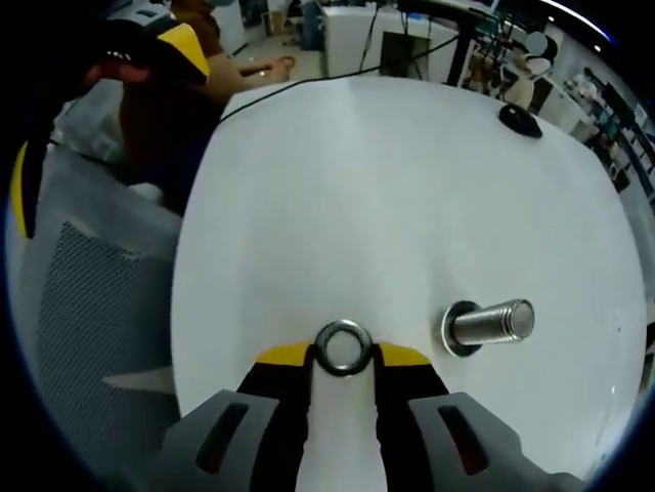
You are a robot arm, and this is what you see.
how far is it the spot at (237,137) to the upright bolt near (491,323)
27.1cm.
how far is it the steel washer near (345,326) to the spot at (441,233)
9.9cm.
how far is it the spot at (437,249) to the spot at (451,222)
2.9cm.
